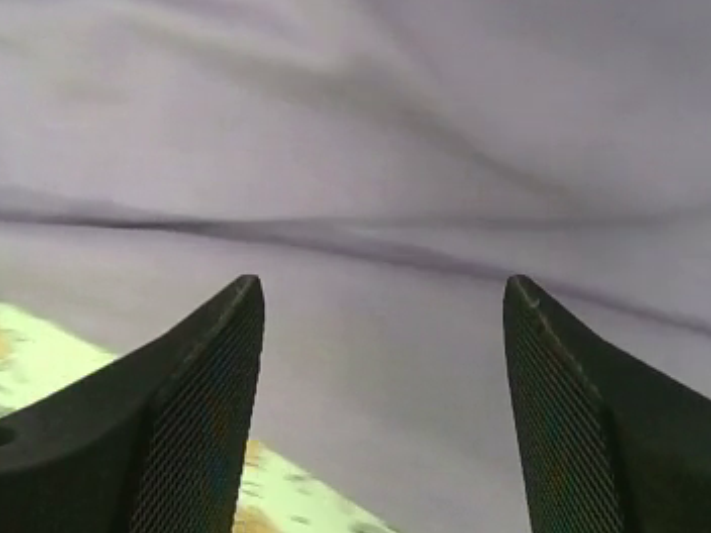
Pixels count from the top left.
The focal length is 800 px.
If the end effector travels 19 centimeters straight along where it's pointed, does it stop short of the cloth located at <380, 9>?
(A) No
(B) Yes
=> (A) No
